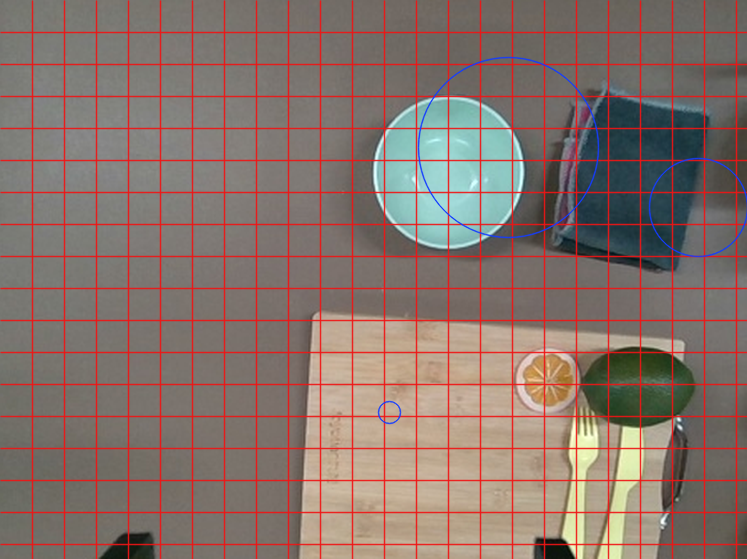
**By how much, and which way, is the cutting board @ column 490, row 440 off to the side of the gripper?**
Right 103 millimetres

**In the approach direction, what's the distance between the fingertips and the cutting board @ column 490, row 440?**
Approximately 407 millimetres

